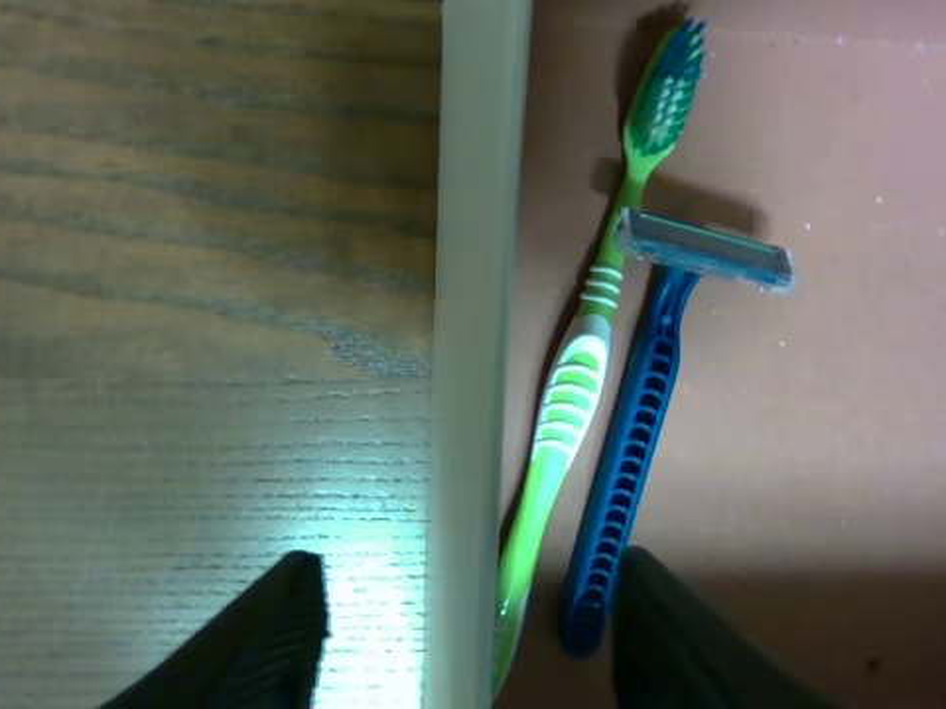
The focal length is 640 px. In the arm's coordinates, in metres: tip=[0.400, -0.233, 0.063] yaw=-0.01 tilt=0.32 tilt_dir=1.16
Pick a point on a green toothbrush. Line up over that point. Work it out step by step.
Green toothbrush: at (673, 71)
Spot straight below the gripper: (411, 443)
Error right in the picture ≈ 0.058 m
Error up in the picture ≈ 0.090 m
Picture right, in the arm's axes = (cos(yaw), sin(yaw)) = (cos(-0.01), sin(-0.01)) = (1.000, -0.010)
Picture up, in the arm's axes = (-sin(yaw), cos(yaw)) = (0.010, 1.000)
Move = error right * picture right + error up * picture up = 0.058 * (1.000, -0.010) + 0.090 * (0.010, 1.000) = (0.059, 0.089) m
Target = tip + move = (0.400, -0.233) + (0.059, 0.089) = (0.459, -0.144) m
Length of the move = sqrt(0.059^2 + 0.089^2) = 0.107 m
Lined up already (within 0.02 m)? 0.107 >= 0.02, so no
